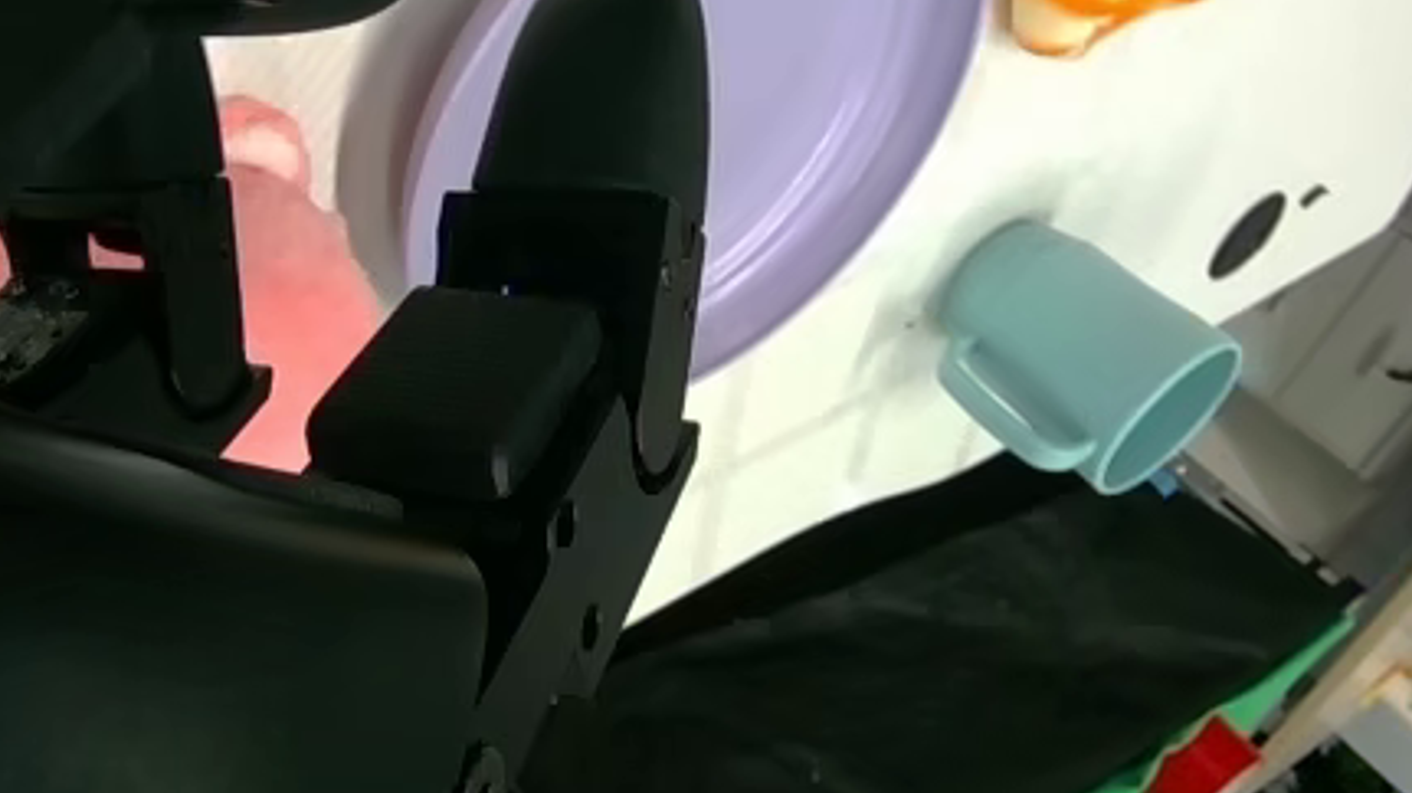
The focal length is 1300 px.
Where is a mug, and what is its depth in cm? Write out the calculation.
Location: (1079, 365)
Opposite edges: (952, 282), (1187, 439)
Size in pixels = √((1187 − 952)² + (439 − 282)²) = 283 px
Real size ≈ 11.0 cm
Distance from the camera = focal length × real size / size in pixels = 1300 × 11.0 / 283 = 50.5 cm
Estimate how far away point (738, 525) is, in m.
0.58
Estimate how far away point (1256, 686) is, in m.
1.01
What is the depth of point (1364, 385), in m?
1.81
